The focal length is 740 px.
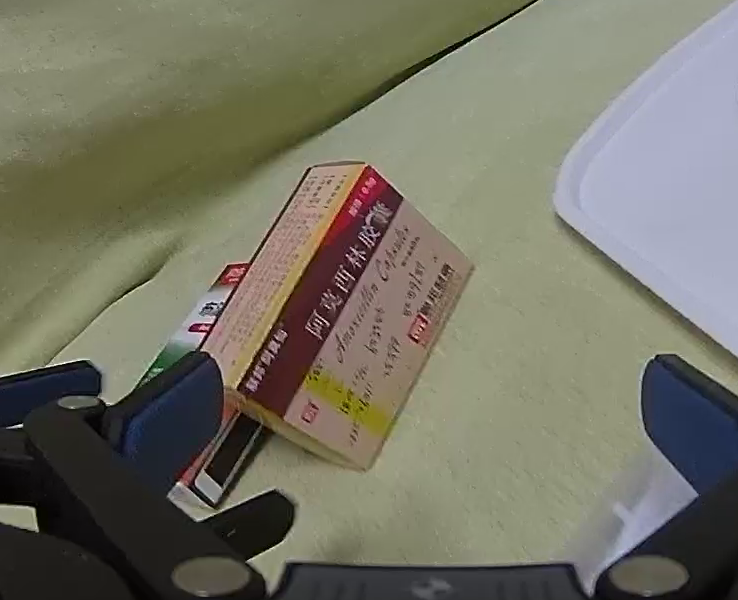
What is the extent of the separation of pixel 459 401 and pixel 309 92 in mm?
299

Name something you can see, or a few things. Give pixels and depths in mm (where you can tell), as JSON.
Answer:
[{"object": "tan box", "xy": [356, 330], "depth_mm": 274}, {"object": "orange box", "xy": [221, 465]}]

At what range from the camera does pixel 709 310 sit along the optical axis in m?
0.22

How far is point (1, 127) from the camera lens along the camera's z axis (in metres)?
0.43

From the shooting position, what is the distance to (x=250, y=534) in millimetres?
219

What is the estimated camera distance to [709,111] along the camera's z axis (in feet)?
0.92

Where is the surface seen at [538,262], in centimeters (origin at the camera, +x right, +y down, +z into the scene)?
(6.7, -1.4, 29.3)

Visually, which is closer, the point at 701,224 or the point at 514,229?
the point at 701,224

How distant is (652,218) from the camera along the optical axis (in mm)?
262

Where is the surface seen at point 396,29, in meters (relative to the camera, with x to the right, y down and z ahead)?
(0.017, -0.183, 0.487)

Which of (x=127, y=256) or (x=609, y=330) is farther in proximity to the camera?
(x=127, y=256)

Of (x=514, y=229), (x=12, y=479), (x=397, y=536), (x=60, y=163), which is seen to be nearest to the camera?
(x=12, y=479)

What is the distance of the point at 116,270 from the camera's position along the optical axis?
506mm

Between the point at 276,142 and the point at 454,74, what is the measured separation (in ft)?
0.44

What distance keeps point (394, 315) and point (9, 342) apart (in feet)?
1.10

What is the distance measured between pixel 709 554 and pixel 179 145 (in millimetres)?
473

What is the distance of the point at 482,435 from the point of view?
0.828 ft

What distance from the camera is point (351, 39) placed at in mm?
482
